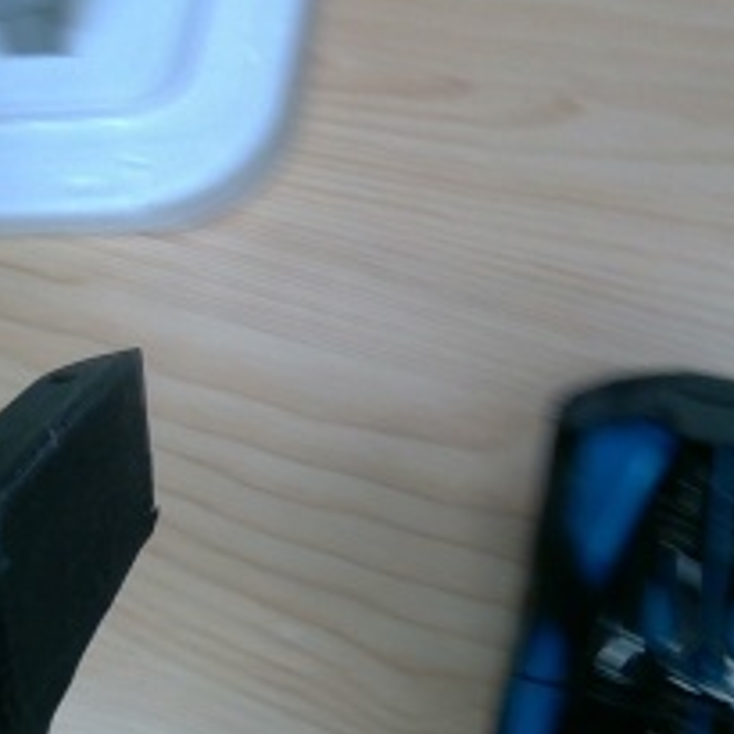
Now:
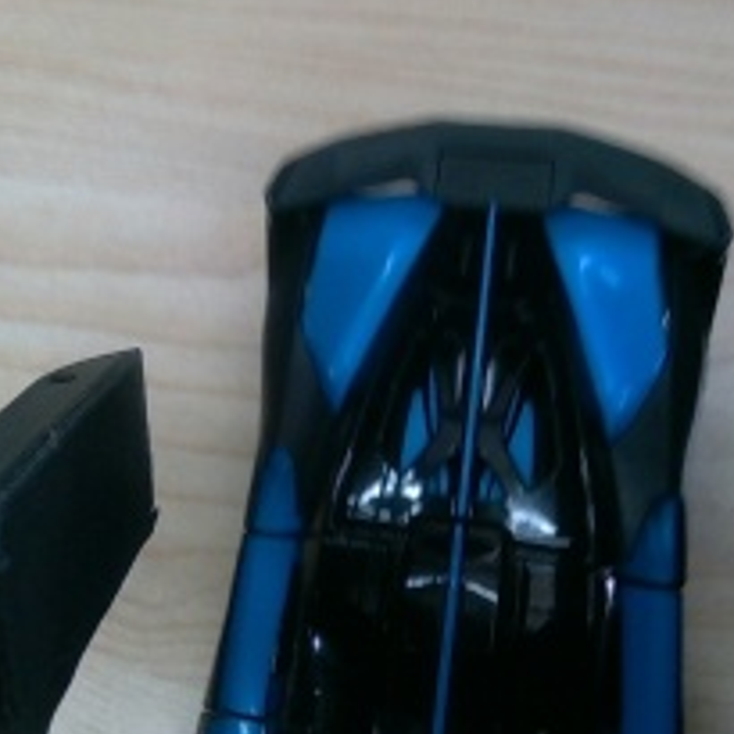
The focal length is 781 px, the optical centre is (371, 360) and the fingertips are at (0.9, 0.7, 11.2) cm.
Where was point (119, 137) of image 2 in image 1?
[390, 320]
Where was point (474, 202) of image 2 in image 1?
[704, 438]
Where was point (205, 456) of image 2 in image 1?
[454, 597]
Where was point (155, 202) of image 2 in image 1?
[417, 378]
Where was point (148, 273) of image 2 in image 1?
[409, 438]
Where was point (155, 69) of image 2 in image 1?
[422, 266]
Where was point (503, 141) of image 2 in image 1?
[732, 393]
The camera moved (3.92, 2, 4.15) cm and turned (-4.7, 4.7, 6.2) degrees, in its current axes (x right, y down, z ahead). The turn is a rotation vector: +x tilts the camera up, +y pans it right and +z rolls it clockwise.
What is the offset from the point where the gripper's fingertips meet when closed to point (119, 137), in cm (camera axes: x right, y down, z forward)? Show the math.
In image 1: (390, 320)
Lens distortion: small
Corrected for the turn = (390, 320) rotated by (4.7, -4.7, -6.2) degrees = (318, 257)
Disparity in x = 318 - 119 = 199 px
Pixels from centre = 318 - 371 = -53 px
Depth = (focal length * move right - pixels from centre * move ahead) / disparity = (781 * 3.92 - (-53) * 4.15) / 199 = (3061.52 - (-219.95)) / 199 = 3281.47 / 199 = 16.5 cm
Right of the camera = (x - centre x) * depth / focal length = (119 - 371) * 16.5 / 781 = -5.3 cm
Down from the camera = (y - centre y) * depth / focal length = (137 - 360) * 16.5 / 781 = -4.7 cm
Offset = (right, down, depth) - fingertips = (-5.3, -4.7, 16.5) - (0.9, 0.7, 11.2) = (-6.2, -5.4, 5.3) cm
Would the fingertips close on that exact spot? no
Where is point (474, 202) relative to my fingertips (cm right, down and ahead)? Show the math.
In image 1: (704, 438)
Lens distortion: small
Corrected for the turn = (704, 438) rotated by (4.7, -4.7, -6.2) degrees = (633, 341)
Disparity in x = 633 - 474 = 159 px
Pixels from centre = 633 - 371 = 262 px
Depth = (focal length * move right - pixels from centre * move ahead) / disparity = (781 * 3.92 - 262 * 4.15) / 159 = (3061.52 - 1087.3) / 159 = 1974.22 / 159 = 12.4 cm
Right of the camera = (x - centre x) * depth / focal length = (474 - 371) * 12.4 / 781 = 1.6 cm
Down from the camera = (y - centre y) * depth / focal length = (202 - 360) * 12.4 / 781 = -2.5 cm
Offset = (right, down, depth) - fingertips = (1.6, -2.5, 12.4) - (0.9, 0.7, 11.2) = (0.7, -3.2, 1.2) cm
Would the fingertips close on that exact spot? no
